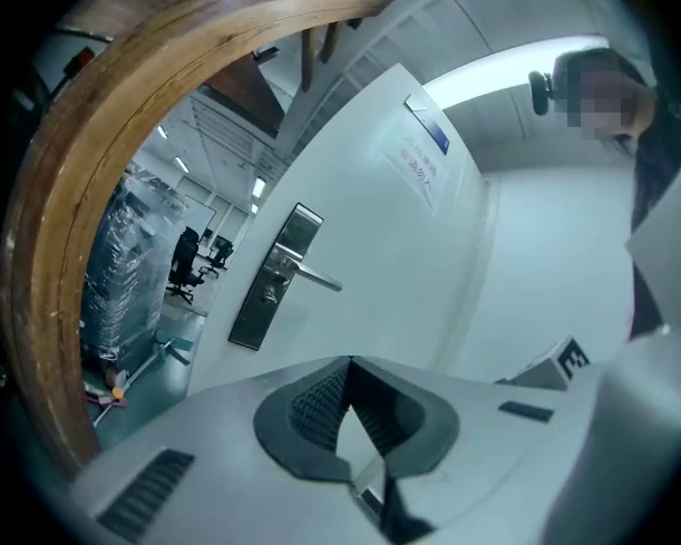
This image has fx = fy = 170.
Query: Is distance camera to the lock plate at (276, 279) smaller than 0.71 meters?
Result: yes
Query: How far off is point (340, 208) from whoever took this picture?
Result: 0.396 meters
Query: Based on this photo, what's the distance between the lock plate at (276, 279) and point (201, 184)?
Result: 5.622 meters
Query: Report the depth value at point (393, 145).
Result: 0.445 meters
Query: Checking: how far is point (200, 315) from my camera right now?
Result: 1.863 meters
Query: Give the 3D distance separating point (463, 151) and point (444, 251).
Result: 0.599 meters
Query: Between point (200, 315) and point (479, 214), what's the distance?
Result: 3.026 meters
